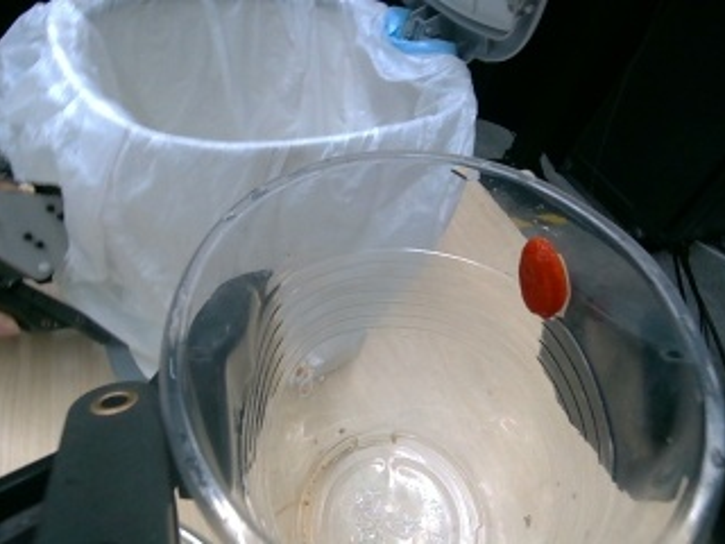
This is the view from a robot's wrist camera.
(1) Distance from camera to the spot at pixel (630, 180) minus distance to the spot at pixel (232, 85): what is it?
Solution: 1256 millimeters
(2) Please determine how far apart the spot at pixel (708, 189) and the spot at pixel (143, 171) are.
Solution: 1673 millimeters
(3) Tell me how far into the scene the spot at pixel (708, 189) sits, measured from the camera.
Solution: 1437 millimeters
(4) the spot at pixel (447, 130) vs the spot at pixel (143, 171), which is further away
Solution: the spot at pixel (447, 130)
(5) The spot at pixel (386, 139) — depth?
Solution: 222 millimeters
